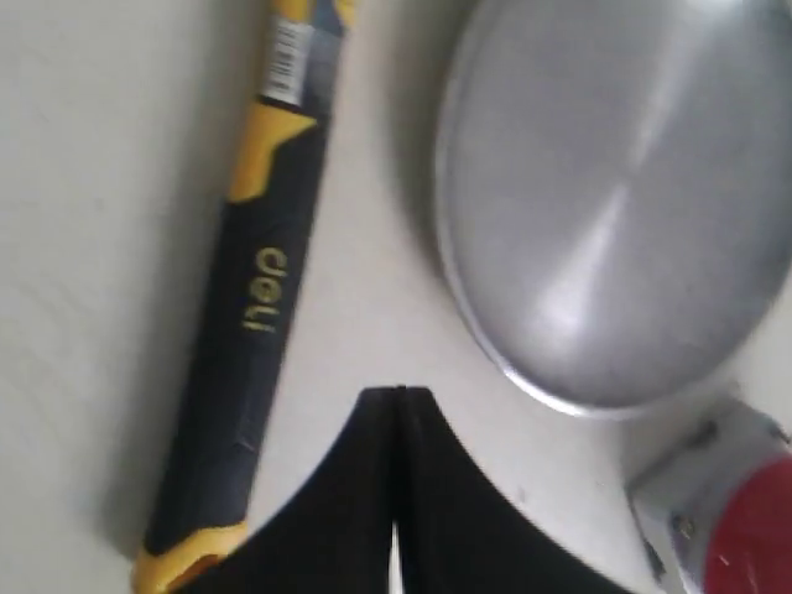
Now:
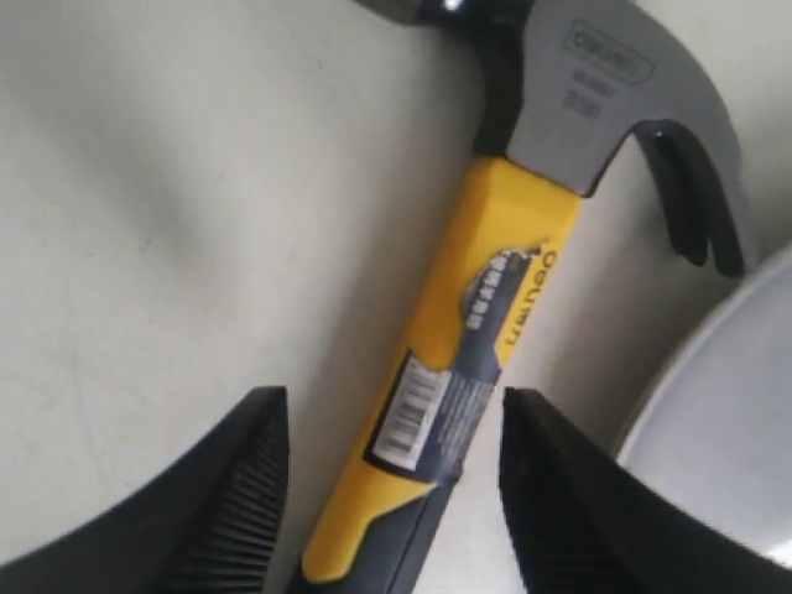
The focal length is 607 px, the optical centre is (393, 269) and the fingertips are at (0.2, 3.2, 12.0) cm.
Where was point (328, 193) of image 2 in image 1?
out of view
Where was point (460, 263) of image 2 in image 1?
out of view
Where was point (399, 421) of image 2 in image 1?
[274, 65]
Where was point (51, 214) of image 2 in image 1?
out of view
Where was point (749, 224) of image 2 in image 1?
out of view
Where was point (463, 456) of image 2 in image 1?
[330, 100]
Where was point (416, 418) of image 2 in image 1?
[287, 62]
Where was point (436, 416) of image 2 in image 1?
[303, 62]
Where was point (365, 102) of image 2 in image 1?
out of view
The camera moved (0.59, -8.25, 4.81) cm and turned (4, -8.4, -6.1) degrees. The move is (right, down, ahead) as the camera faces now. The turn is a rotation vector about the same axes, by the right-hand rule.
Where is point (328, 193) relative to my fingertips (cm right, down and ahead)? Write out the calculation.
In image 1: out of view, so can't triangulate
Depth ≈ 13.5 cm
Right of the camera = (x - centre x) · depth / focal length = (328 - 393) · 13.5 / 607 = -1.4 cm
Down from the camera = (y - centre y) · depth / focal length = (193 - 269) · 13.5 / 607 = -1.7 cm
Offset = (right, down, depth) - fingertips = (-1.4, -1.7, 13.5) - (0.2, 3.2, 12.0) = (-1.6, -4.9, 1.5) cm
Is that point where the fingertips would close? no
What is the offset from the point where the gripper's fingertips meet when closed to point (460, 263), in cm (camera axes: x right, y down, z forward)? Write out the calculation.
In image 1: out of view, so can't triangulate
Depth ≈ 13.0 cm
Right of the camera = (x - centre x) · depth / focal length = (460 - 393) · 13.0 / 607 = 1.4 cm
Down from the camera = (y - centre y) · depth / focal length = (263 - 269) · 13.0 / 607 = -0.1 cm
Offset = (right, down, depth) - fingertips = (1.4, -0.1, 13.0) - (0.2, 3.2, 12.0) = (1.2, -3.3, 1.0) cm
Is that point where the fingertips would close? no
